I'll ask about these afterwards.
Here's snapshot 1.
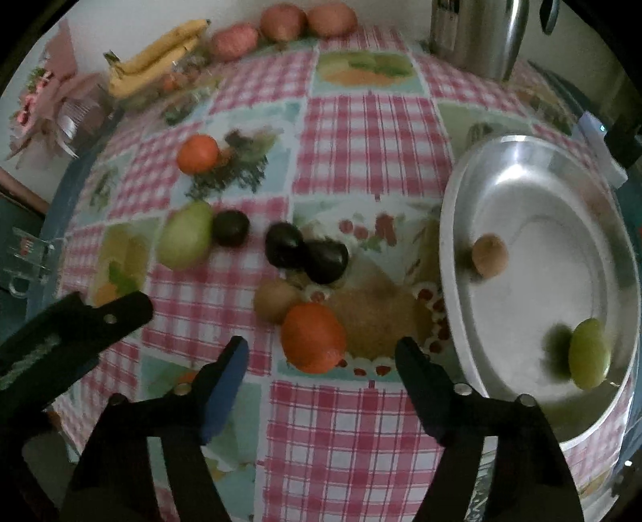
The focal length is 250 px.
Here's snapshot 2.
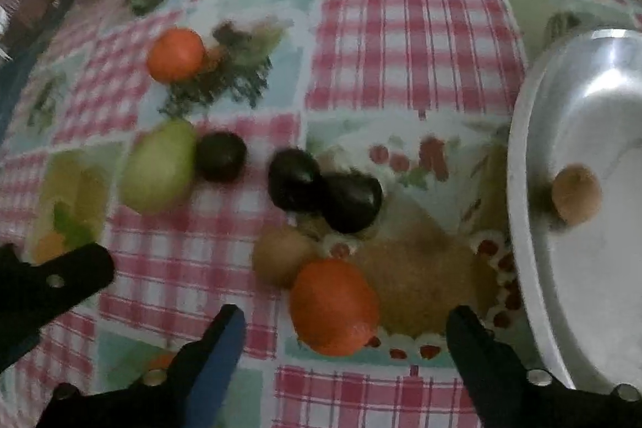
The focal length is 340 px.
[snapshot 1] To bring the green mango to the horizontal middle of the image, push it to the right.
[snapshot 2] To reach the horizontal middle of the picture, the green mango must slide right.
